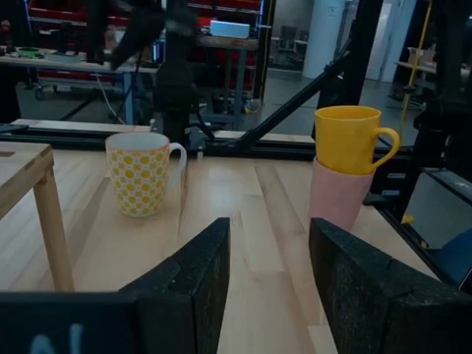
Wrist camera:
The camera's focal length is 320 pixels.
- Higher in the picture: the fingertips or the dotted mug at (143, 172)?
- the dotted mug at (143, 172)
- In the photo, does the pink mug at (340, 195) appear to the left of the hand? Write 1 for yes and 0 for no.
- 0
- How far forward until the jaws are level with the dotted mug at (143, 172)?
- approx. 30.6 cm
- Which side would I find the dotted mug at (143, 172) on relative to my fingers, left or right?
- left
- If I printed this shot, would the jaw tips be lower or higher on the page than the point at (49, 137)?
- lower
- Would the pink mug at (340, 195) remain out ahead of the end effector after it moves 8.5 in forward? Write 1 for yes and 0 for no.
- 1
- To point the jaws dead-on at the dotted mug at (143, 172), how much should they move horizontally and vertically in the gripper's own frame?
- left: 14.9 cm / down: 8.0 cm
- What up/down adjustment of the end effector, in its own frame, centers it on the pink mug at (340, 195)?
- down: 11.9 cm
